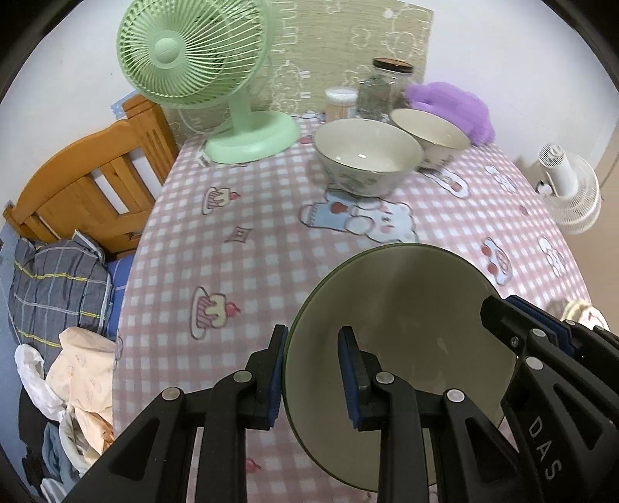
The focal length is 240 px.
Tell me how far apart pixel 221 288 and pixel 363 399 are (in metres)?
0.189

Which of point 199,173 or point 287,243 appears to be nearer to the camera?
point 287,243

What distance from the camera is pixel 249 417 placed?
63 millimetres

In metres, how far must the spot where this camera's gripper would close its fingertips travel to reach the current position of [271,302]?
0.093

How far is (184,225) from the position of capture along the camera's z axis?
26.8cm

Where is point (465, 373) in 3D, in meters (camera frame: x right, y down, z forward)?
(0.094, 0.064, 0.114)

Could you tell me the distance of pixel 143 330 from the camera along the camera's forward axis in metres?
0.199

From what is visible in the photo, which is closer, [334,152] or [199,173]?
[334,152]

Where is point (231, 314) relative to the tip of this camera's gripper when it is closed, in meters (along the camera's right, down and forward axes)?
(-0.074, 0.006, 0.079)

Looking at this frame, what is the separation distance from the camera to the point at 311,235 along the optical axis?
0.253 m

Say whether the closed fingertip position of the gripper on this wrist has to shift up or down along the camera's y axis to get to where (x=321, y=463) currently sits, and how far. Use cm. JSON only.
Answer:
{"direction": "down", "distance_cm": 4.7}

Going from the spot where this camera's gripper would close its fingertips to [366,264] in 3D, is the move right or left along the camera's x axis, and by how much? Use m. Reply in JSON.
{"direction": "right", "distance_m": 0.027}

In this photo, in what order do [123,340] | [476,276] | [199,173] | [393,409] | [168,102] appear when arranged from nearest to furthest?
[393,409] → [476,276] → [123,340] → [168,102] → [199,173]

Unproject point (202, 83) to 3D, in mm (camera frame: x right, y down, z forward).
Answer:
(-125, -213, 186)

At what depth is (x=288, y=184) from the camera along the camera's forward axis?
0.973 ft

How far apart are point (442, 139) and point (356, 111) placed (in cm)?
15.4

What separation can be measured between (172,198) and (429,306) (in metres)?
0.346

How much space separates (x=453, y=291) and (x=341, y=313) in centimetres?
6.6

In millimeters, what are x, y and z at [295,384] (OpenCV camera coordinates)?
(-7, 49, 94)

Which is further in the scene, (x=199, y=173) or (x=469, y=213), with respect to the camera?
(x=199, y=173)

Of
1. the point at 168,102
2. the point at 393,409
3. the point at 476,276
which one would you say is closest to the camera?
the point at 393,409

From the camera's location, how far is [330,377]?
0.117m

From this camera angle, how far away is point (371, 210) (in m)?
0.270

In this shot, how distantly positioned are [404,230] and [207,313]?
22.8cm

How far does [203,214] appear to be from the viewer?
27.5 cm

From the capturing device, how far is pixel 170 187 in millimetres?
310

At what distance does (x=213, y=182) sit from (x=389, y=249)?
29.0 centimetres
